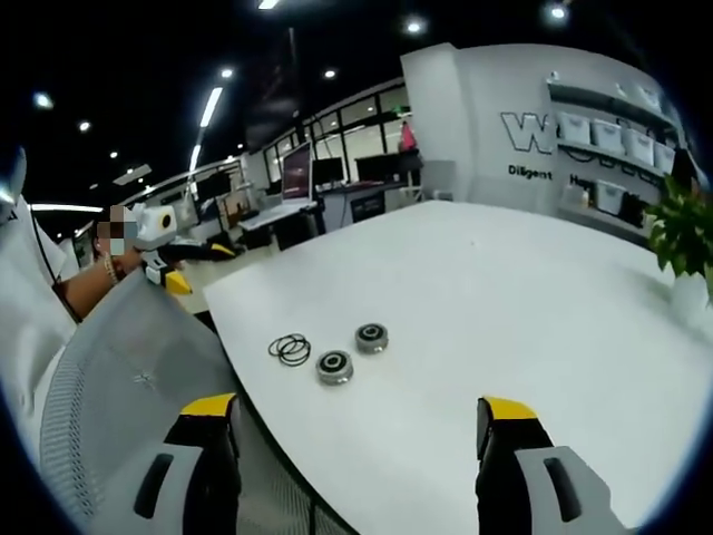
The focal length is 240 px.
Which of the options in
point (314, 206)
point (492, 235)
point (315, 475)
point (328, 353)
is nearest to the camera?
point (315, 475)

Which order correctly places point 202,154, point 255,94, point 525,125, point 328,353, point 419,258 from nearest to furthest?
point 328,353
point 419,258
point 525,125
point 255,94
point 202,154

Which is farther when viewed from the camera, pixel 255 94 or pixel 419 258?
pixel 255 94

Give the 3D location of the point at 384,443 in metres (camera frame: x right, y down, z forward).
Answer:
(0.023, 0.142, 0.175)

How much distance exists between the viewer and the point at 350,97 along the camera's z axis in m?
3.05

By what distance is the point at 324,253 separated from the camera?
634mm

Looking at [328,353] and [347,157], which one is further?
[347,157]

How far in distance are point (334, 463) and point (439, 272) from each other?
0.38 m

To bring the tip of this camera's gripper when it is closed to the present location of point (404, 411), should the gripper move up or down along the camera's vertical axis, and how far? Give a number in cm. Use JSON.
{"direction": "down", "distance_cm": 6.2}

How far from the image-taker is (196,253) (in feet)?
1.09

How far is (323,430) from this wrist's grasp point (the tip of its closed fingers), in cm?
11.2

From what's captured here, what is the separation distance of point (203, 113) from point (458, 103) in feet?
11.82

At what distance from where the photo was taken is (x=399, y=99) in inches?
111.04

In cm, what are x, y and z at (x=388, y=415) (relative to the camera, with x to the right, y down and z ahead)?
(2.8, 12.7, 20.2)

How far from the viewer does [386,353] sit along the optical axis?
280mm

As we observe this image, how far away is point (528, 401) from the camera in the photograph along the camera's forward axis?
0.17m

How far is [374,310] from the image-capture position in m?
0.36

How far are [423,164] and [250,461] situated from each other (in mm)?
2750

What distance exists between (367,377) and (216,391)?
0.647 feet

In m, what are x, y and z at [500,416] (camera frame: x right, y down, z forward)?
(0.061, 0.057, 0.077)

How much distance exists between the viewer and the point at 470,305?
33.6cm

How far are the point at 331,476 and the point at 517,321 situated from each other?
305mm

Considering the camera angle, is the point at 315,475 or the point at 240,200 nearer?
the point at 315,475

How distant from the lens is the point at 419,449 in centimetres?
16.3

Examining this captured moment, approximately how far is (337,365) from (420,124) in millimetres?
2727

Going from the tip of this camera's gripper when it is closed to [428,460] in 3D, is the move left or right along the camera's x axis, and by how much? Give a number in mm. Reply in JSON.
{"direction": "right", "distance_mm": 54}

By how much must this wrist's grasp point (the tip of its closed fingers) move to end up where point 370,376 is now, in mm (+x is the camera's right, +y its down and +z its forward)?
(9, 42, 126)
